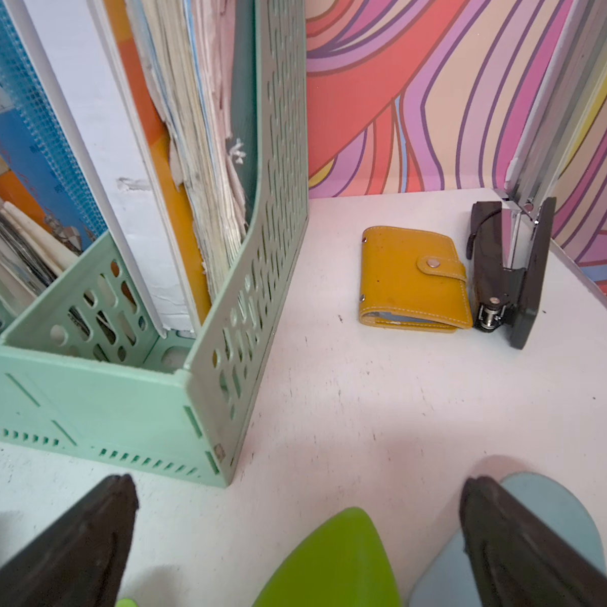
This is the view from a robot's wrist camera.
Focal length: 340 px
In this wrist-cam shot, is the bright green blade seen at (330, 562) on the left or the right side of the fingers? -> right
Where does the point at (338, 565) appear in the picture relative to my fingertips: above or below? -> below
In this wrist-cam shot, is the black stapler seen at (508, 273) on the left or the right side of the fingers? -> right
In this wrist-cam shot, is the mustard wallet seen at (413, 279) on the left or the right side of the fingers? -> right
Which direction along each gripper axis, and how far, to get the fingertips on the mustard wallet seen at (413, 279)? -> right by 88 mm / down by 22 mm / forward by 199 mm
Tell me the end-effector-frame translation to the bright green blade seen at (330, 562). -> right by 11 mm / down by 77 mm / forward by 25 mm
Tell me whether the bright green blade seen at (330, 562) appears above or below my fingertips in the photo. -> below
